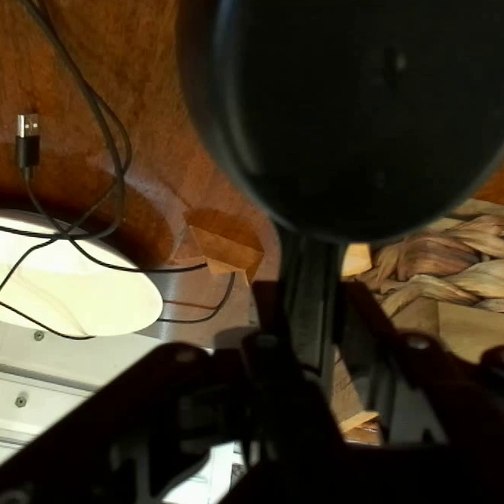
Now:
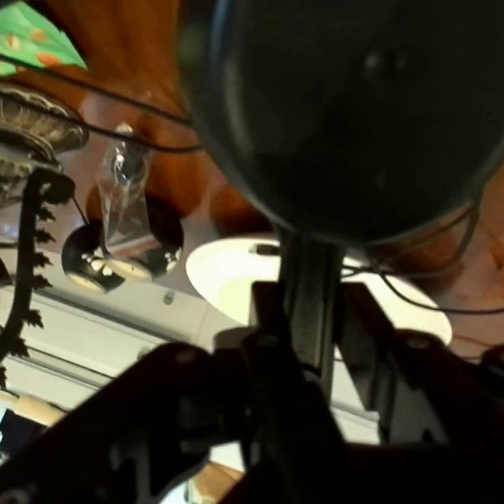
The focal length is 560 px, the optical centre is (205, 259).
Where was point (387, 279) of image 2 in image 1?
[77, 243]
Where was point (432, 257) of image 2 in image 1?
[125, 220]
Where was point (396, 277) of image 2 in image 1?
[87, 241]
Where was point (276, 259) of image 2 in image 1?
out of view
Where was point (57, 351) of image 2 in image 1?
out of view
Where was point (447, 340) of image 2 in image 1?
[158, 302]
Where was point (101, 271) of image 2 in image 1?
out of view
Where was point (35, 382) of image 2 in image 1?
out of view
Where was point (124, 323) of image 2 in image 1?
out of view
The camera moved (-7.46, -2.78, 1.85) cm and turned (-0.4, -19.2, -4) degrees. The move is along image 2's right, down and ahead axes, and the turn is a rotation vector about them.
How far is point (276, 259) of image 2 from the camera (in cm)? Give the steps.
In image 1: out of view, so can't triangulate
Depth ≈ 46.3 cm
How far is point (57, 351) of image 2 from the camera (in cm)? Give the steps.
In image 1: out of view, so can't triangulate
Depth ≈ 171.3 cm
